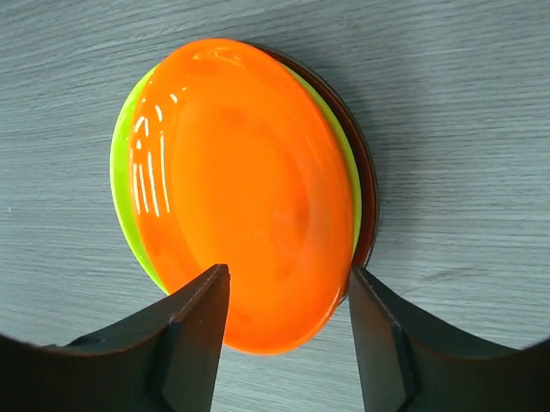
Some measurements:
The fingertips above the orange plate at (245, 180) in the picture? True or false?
False.
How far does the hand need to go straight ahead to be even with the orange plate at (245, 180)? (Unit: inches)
2.1 in.
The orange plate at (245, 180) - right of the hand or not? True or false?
False.
